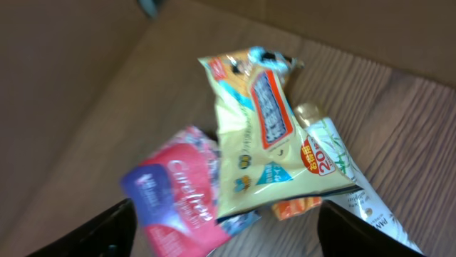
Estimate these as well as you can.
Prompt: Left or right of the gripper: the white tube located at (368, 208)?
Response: Right.

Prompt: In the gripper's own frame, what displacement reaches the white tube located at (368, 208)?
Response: 0.153 m right, 0.111 m down and 0.118 m forward.

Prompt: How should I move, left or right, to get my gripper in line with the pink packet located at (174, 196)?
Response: Left.

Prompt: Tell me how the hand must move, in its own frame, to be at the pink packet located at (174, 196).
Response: 0.059 m left, 0.108 m down and 0.133 m forward.

